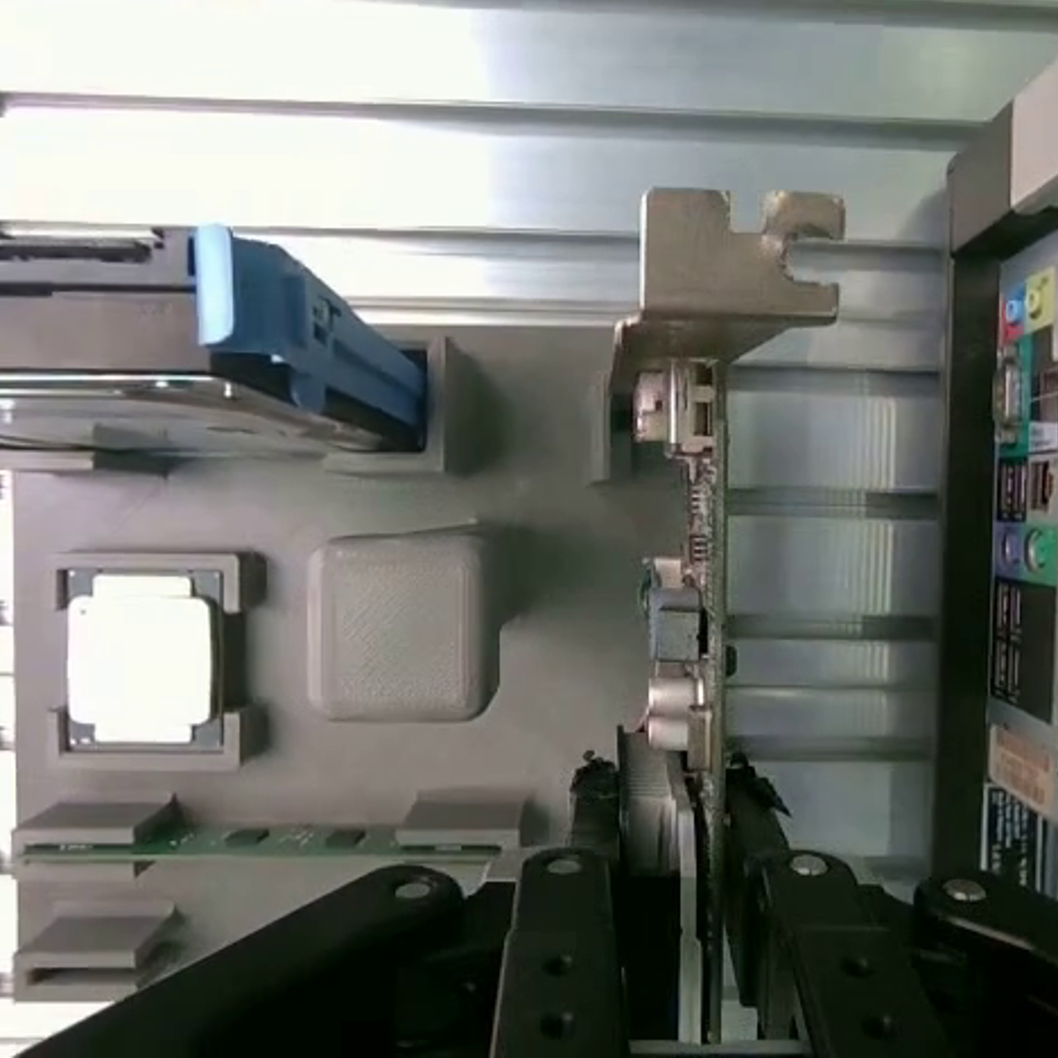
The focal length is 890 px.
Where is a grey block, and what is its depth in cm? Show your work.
Pixel: (446, 819)
Opposite edges: (408, 817), (523, 820)
Apparent size = sqrt((523 - 408)^2 + (820 - 817)^2) = 115 px
True size ≈ 3.5 cm
Depth = focal length * true size / apparent size = 890 * 3.5 / 115 = 27.1 cm
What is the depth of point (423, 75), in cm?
27.9
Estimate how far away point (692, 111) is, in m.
0.281
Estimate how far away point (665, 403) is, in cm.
14.0
